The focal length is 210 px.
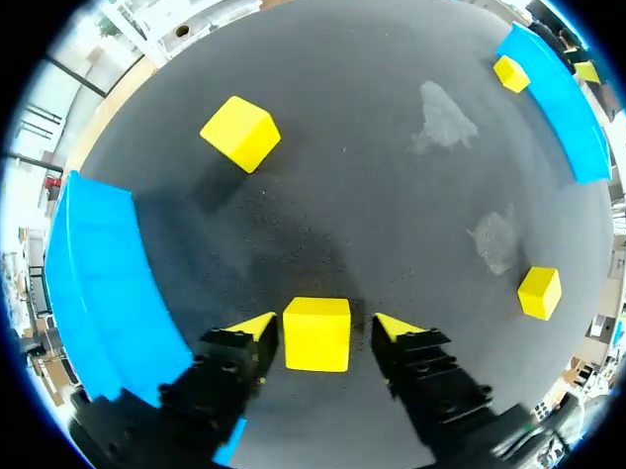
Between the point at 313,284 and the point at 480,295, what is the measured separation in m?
0.114

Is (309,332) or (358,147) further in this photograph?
(358,147)

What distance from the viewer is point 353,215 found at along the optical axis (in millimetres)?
114

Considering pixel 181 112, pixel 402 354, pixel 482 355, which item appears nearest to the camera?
pixel 402 354

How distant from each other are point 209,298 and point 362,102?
0.164m

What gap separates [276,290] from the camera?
0.116m

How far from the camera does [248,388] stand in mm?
64

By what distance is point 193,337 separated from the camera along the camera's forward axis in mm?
119

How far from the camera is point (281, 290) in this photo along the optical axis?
0.379ft

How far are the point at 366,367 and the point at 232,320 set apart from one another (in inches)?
3.52

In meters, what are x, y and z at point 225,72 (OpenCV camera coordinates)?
(-0.078, -0.140, 0.129)

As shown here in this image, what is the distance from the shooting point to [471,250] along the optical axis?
0.349ft

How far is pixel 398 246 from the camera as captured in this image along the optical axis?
11.1 cm

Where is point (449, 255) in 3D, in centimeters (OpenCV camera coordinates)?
(8.4, 1.3, 10.8)

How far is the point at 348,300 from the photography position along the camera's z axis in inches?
4.42

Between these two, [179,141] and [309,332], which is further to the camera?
[179,141]

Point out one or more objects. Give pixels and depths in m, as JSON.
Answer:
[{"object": "yellow cube", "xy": [316, 335], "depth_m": 0.083}]

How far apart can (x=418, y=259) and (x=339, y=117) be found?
3.98 inches
